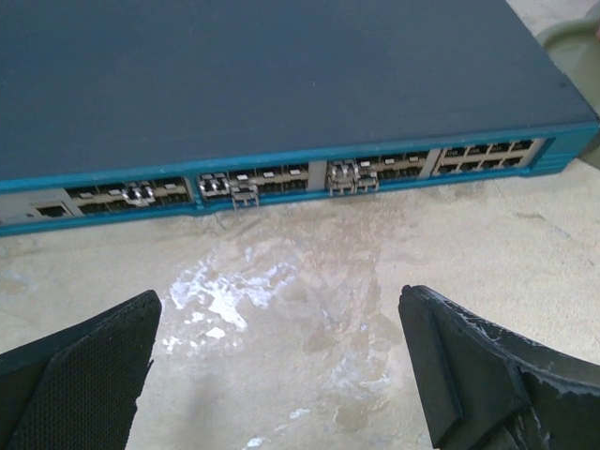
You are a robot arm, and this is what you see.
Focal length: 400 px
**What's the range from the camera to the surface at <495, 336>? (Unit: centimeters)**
9.4

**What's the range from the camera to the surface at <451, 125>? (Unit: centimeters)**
21.9

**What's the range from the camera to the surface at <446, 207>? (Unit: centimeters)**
24.2

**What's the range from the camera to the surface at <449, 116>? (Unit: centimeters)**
22.2

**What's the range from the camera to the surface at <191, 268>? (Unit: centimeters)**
21.6

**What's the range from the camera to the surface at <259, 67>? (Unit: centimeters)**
24.0

